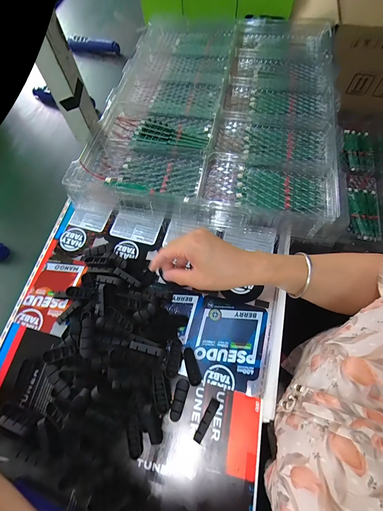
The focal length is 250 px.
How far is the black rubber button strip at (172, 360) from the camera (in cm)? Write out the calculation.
Edges: (178, 339), (169, 378)
True span ≈ 5.3 cm
Apparent span = √((178 − 169)² + (378 − 339)²) = 40 px
Distance = focal length × true span / apparent span = 250 × 5.3 / 40 = 33.1 cm
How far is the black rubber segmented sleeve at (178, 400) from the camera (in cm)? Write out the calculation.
Edges: (184, 377), (173, 422)
True span ≈ 5.9 cm
Apparent span = √((184 − 173)² + (422 − 377)²) = 46 px
Distance = focal length × true span / apparent span = 250 × 5.9 / 46 = 32.1 cm
